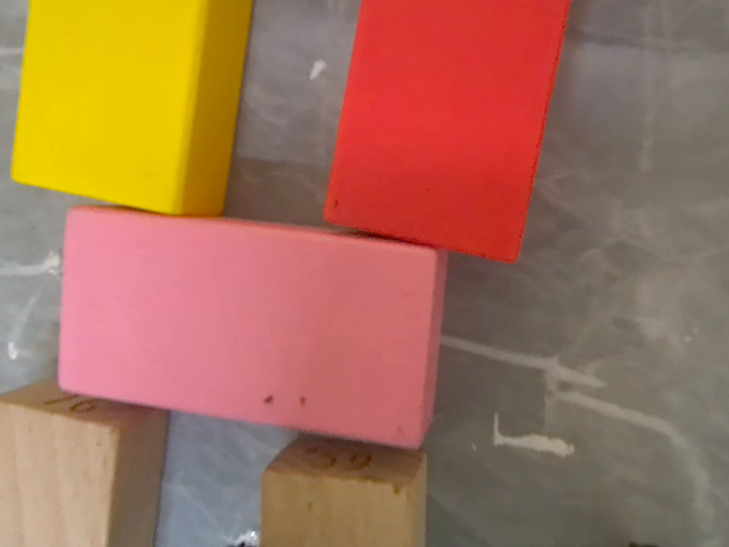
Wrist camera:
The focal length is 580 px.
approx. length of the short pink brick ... 59 mm.
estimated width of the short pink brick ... 28 mm.
